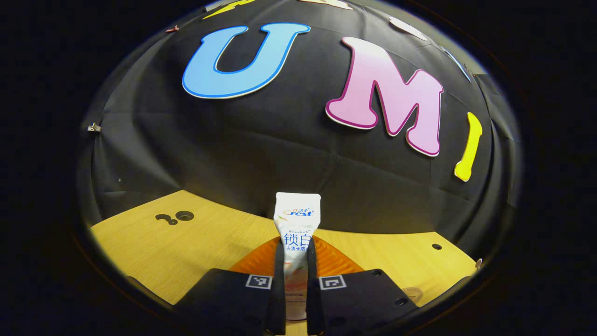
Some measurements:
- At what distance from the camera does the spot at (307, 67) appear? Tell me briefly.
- The z-distance from the camera to the spot at (307, 67) is 240 millimeters.
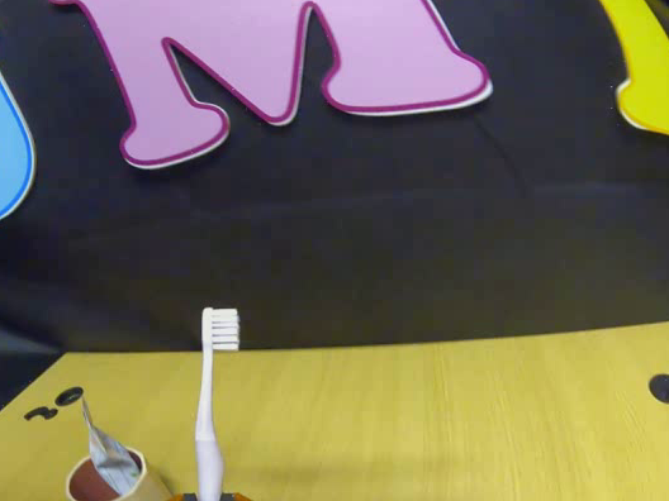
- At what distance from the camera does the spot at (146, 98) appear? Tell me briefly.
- The z-distance from the camera to the spot at (146, 98) is 353 millimeters.
